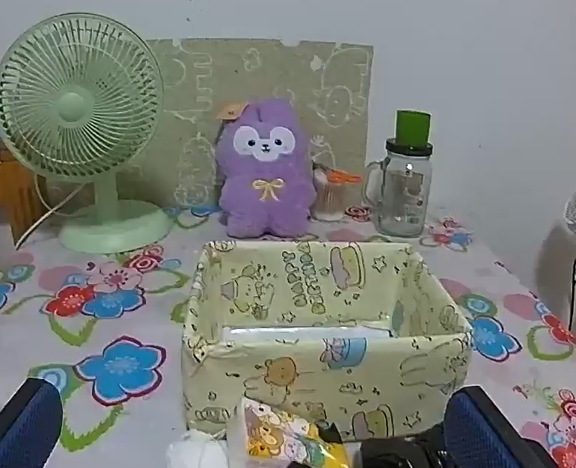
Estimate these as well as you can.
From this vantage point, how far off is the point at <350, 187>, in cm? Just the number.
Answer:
72.3
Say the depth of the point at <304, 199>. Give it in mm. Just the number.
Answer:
672
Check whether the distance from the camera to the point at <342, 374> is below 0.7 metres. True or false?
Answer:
True
